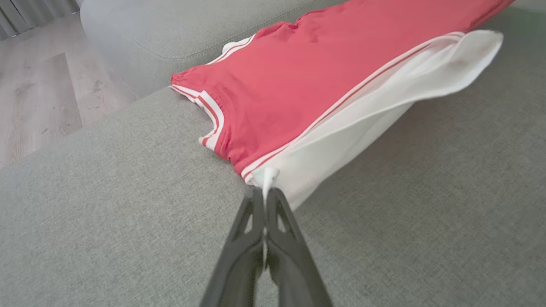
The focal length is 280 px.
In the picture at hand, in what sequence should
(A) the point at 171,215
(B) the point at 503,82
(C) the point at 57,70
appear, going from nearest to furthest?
(A) the point at 171,215, (B) the point at 503,82, (C) the point at 57,70

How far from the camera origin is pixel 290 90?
27.4cm

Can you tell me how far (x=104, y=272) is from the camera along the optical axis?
17.4 centimetres

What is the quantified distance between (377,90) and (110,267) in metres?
0.192

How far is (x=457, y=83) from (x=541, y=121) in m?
0.150

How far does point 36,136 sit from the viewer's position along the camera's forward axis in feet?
3.625

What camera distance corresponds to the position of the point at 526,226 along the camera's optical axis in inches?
6.53

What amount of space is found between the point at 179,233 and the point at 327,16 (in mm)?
357

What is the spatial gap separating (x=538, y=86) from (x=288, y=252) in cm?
30.0

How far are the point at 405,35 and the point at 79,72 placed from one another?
1.759 metres

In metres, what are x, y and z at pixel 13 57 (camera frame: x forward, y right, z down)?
(2.054, -1.969, -0.740)

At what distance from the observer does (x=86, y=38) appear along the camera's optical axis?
6.657ft

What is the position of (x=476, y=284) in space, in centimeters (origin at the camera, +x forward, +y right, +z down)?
(14.6, 10.9, 7.0)

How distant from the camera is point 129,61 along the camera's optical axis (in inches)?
29.21

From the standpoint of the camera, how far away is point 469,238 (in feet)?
0.536

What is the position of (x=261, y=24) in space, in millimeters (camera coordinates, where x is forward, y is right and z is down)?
(614, -24, -274)

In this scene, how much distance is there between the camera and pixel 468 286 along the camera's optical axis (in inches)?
5.76

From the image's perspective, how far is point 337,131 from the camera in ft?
0.395

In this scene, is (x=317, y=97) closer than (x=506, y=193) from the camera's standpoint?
No

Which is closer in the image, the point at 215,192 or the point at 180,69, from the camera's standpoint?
the point at 215,192

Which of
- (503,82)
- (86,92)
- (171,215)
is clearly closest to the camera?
(171,215)

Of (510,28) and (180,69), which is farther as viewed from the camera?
(180,69)

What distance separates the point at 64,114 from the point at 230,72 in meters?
1.228
